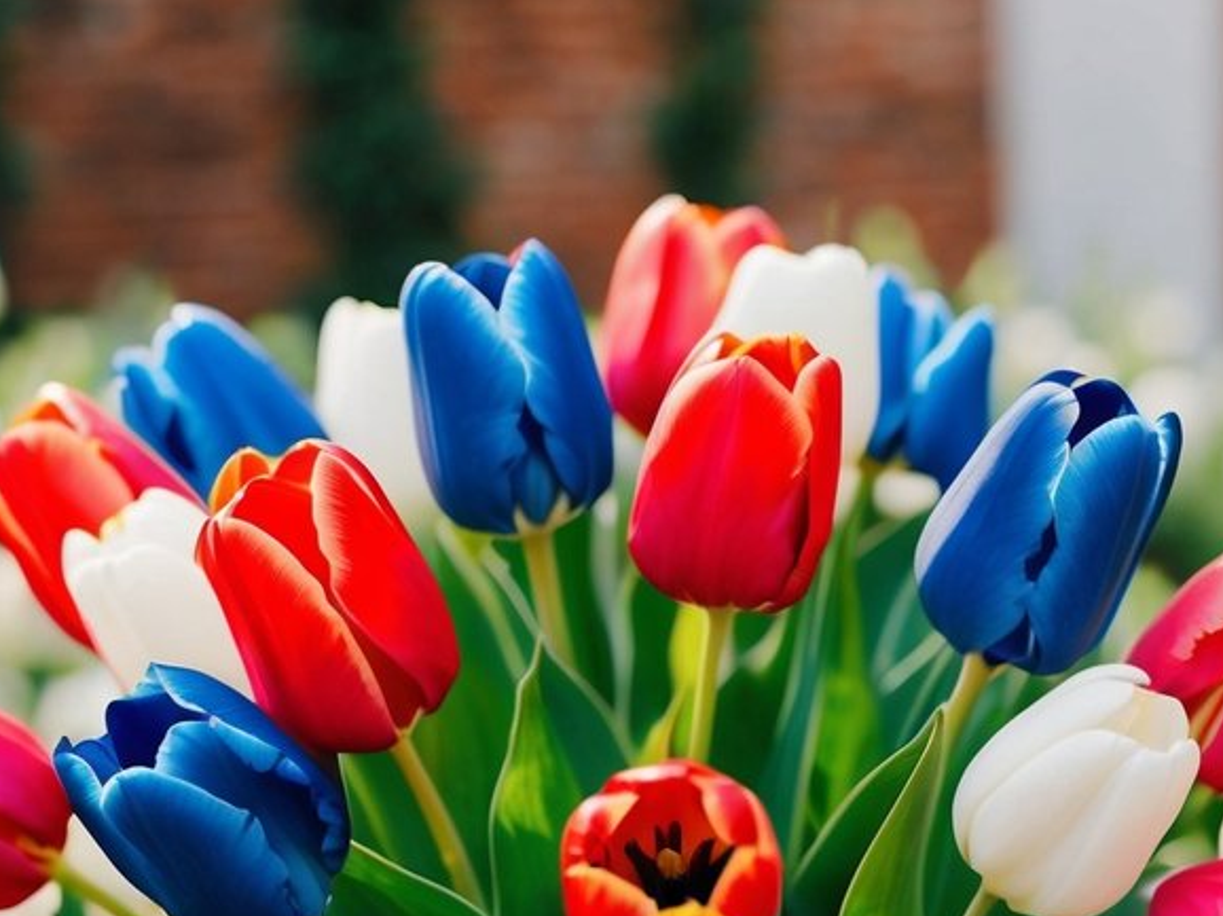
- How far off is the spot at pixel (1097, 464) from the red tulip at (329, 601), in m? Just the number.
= 0.156
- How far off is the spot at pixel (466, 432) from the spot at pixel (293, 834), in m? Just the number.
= 0.103
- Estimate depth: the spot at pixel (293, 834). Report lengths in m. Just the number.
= 0.855
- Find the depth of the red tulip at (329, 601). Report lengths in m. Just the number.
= 0.858
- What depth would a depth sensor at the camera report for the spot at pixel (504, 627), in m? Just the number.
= 0.973
